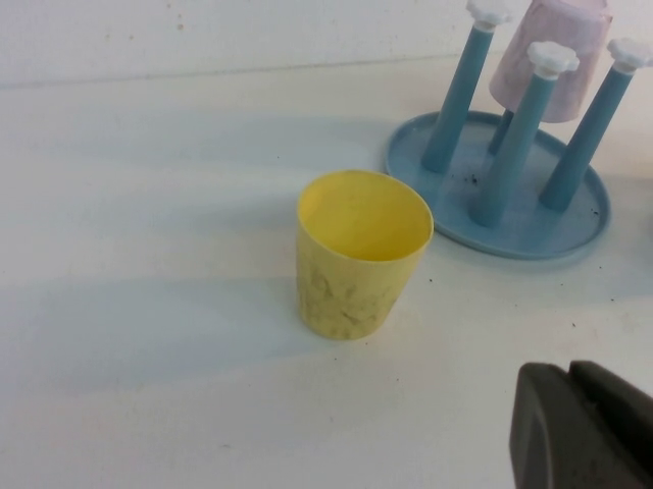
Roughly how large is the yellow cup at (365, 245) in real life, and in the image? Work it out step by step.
Actual size ≈ 10.4 cm
Edges: (365, 171), (365, 334)
Size in pixels = 334 - 171 = 163 px
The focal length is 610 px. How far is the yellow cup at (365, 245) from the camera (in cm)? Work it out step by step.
Distance from the camera = focal length · actual size / size in pixels = 610 · 10.4 / 163 = 38.9 cm
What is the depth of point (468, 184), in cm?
54.0
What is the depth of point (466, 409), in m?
0.38
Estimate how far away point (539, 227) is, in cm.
50.8
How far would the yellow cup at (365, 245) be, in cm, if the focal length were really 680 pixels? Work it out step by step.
Distance from the camera = focal length · actual size / size in pixels = 680 · 10.4 / 163 = 43.4 cm
